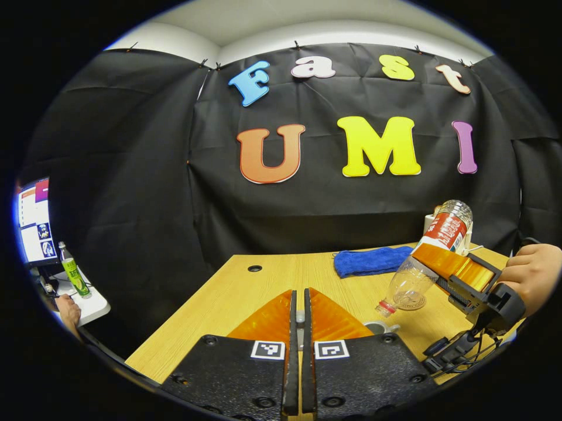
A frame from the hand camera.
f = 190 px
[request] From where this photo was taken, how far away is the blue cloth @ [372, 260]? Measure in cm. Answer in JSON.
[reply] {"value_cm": 54.1}
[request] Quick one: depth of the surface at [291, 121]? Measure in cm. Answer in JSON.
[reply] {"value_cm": 76.2}
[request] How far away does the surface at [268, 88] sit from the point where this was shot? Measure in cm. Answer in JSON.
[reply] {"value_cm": 77.7}
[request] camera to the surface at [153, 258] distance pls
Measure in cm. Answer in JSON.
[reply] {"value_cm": 65.1}
